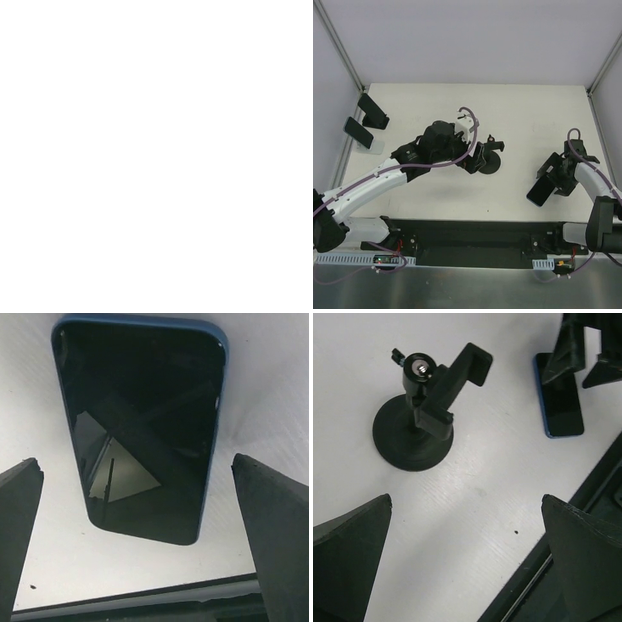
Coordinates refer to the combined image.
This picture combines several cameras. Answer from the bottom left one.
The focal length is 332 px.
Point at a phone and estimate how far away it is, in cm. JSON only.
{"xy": [139, 394], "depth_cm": 14.2}
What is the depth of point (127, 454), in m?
0.168
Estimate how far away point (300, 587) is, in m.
0.088
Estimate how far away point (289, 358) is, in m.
0.126
